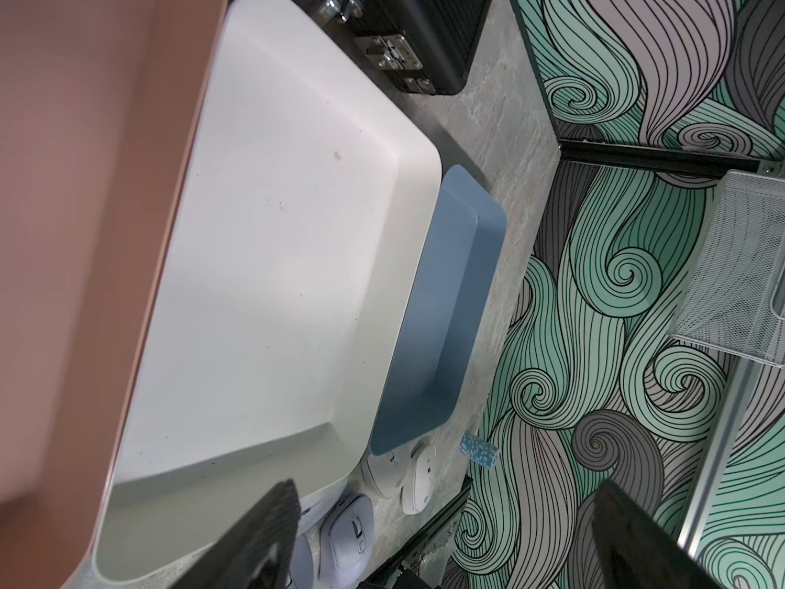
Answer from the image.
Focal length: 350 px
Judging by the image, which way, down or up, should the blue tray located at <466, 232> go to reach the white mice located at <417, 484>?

down

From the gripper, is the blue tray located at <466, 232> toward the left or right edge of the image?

right

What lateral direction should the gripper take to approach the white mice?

left

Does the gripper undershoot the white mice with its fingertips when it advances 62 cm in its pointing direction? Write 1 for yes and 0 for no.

0

